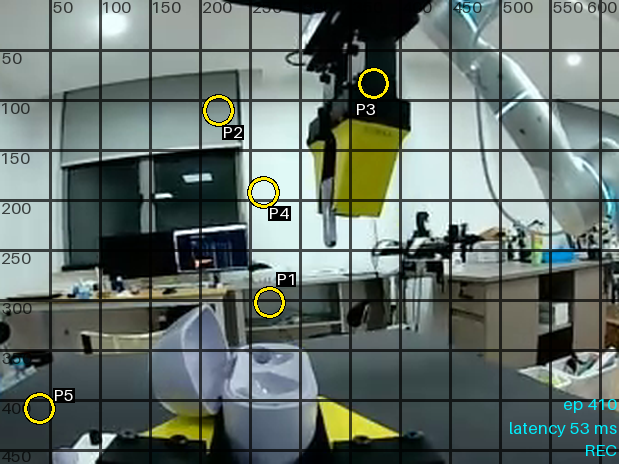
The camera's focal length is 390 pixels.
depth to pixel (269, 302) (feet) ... 9
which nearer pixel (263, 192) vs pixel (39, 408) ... pixel (39, 408)
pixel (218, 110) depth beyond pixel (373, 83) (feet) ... 9
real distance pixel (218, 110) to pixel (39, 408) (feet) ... 9
